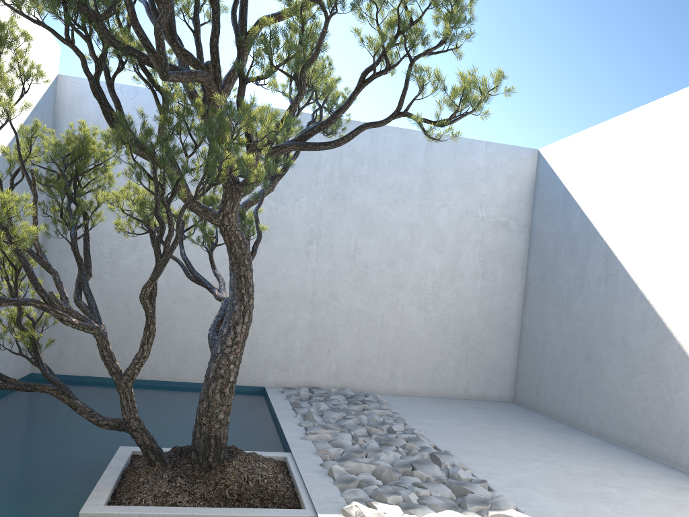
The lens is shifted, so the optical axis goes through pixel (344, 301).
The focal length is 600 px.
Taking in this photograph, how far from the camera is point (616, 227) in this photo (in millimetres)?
5037

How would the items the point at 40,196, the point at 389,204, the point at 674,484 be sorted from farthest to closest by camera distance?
the point at 389,204
the point at 40,196
the point at 674,484

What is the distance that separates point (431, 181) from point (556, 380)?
2.35 m

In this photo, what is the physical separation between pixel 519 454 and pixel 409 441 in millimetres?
779

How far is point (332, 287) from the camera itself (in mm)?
6032

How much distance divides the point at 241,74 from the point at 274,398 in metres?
3.43

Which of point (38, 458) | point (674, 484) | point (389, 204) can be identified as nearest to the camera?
point (38, 458)

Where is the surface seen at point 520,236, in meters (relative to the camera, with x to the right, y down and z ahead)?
(1.90, -0.70, 6.43)

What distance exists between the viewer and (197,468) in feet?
9.38

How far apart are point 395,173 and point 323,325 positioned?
1730mm

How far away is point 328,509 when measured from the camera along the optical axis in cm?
275

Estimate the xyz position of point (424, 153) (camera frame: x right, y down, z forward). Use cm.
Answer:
(84, -154, 619)

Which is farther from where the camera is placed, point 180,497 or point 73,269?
point 73,269

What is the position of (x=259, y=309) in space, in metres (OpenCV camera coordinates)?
(-0.84, 0.08, 5.89)

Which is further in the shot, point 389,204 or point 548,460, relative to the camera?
point 389,204

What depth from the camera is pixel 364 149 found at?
6053mm

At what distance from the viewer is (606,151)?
5.27 metres

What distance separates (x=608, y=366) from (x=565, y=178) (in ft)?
6.48

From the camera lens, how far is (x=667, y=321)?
14.4ft

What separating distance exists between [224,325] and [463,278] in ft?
12.7

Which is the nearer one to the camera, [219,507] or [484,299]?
[219,507]

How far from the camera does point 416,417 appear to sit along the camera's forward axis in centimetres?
513

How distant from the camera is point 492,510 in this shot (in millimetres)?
2882
